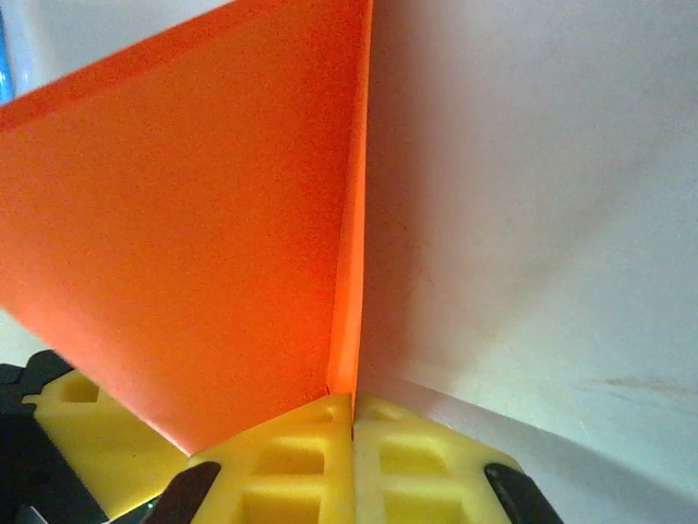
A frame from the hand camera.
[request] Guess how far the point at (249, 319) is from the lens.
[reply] 9.0 centimeters
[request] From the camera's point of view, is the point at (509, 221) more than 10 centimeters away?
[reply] no
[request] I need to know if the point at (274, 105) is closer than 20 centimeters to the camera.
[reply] yes
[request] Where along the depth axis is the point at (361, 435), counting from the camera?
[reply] 7.1 centimeters
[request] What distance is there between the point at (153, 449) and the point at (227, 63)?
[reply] 12.0 centimeters
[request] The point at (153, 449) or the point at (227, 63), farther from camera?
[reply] the point at (153, 449)
